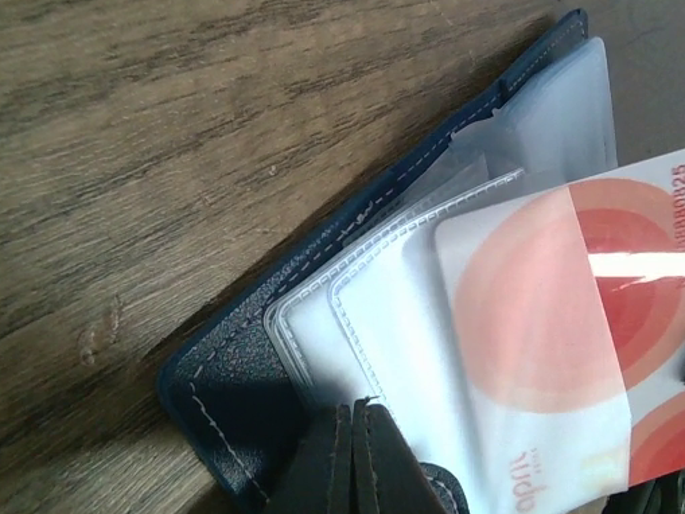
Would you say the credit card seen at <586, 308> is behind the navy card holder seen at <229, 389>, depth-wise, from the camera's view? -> yes
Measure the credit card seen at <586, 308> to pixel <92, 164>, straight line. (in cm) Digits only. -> 9.3
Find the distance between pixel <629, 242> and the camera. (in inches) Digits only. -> 4.0
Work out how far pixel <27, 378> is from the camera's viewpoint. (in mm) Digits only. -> 63
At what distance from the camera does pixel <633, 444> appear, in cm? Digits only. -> 12.1
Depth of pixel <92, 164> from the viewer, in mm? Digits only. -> 66
